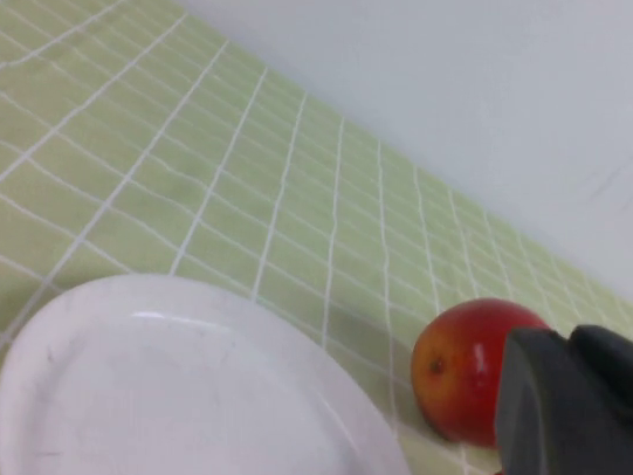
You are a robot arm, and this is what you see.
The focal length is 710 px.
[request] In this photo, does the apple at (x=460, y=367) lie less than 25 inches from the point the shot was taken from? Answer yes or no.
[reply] Yes
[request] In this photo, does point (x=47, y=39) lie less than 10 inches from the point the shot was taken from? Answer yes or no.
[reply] No
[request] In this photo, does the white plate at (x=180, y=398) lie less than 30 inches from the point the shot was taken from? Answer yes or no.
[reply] Yes
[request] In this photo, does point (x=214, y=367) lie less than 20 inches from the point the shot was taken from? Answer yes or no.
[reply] Yes
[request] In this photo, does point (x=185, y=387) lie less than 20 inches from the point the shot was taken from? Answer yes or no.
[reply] Yes
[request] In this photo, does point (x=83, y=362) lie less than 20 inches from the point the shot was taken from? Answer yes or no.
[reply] Yes
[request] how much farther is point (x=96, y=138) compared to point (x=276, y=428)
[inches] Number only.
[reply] 4.2
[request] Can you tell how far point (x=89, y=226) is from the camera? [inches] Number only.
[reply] 14.3
